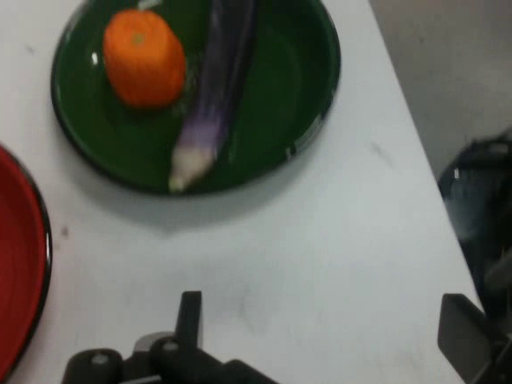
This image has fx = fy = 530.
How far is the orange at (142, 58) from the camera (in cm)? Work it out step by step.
True size ≈ 6.4 cm
Endpoints: (104, 58), (184, 58)
Size in the image = 184 − 104 = 80 px
Depth = focal length × true size ÷ size in the image = 530 × 6.4 ÷ 80 = 42.4 cm
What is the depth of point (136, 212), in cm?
39.8
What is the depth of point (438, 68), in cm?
135.3
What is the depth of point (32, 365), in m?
0.361
